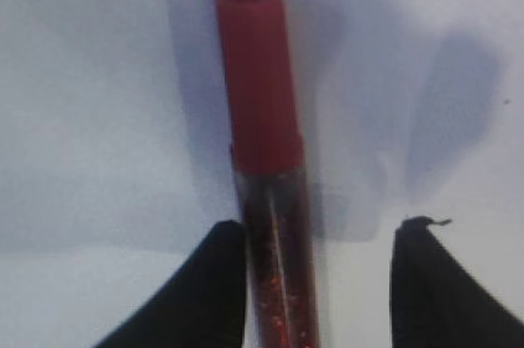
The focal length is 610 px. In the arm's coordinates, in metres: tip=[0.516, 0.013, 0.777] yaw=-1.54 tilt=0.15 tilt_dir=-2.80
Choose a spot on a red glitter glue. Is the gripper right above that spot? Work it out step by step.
Red glitter glue: pixel (266, 198)
Going straight down, the gripper lands at: (319, 250)
Error right in the image ≈ -0.010 m
Error up in the image ≈ 0.016 m
Image right, in the arm's axes = (cos(yaw), sin(yaw)) = (cos(-1.54), sin(-1.54)) = (0.031, -1.000)
Image up, in the arm's axes = (-sin(yaw), cos(yaw)) = (1.000, 0.031)
Move = error right * image right + error up * image up = -0.010 * (0.031, -1.000) + 0.016 * (1.000, 0.031) = (0.016, 0.010) m
Target = tip + move = (0.516, 0.013) + (0.016, 0.010) = (0.532, 0.023) m
Distance to move = sqrt(0.016^2 + 0.010^2) = 0.019 m
Lined up (within 0.02 m)? 0.019 < 0.02, so yes
